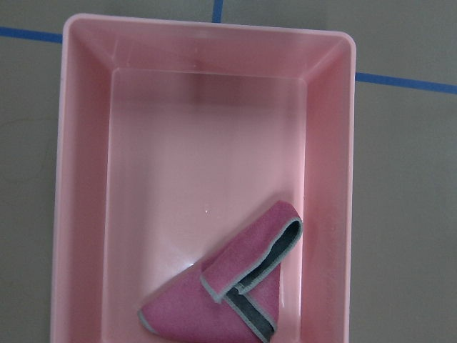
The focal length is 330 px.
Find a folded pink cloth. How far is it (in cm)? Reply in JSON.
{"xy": [228, 293], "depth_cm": 35.8}
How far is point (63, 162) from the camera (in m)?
0.272
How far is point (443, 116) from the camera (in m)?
0.397
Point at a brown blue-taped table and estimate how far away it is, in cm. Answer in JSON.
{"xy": [400, 179], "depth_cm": 39.2}
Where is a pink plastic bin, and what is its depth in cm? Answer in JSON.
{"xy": [82, 179], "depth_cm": 30.7}
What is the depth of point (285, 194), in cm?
38.0
